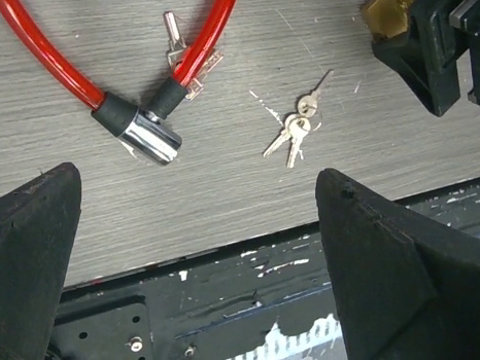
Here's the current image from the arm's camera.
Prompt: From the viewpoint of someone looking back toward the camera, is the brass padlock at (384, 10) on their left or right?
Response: Left.

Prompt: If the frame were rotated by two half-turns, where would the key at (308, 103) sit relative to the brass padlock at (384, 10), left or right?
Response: Left.

